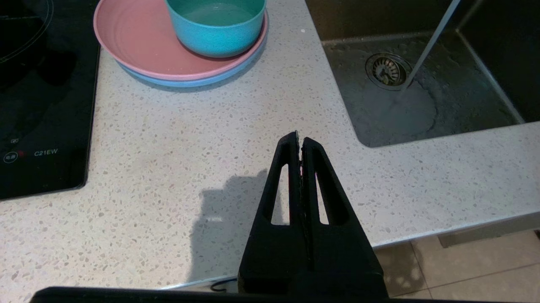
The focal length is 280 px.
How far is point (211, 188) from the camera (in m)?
0.282
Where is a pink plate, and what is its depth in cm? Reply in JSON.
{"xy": [136, 35], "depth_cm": 34.0}
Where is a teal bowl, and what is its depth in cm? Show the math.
Pixel: (216, 39)
Edges: (174, 28), (260, 28)
Size in pixels = 260 - 174 = 86 px
Physical size ≈ 9.6 cm
Depth = focal length × physical size / size in pixels = 280 × 9.6 / 86 = 31.3 cm
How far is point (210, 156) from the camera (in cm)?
29.7
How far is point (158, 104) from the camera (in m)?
0.320
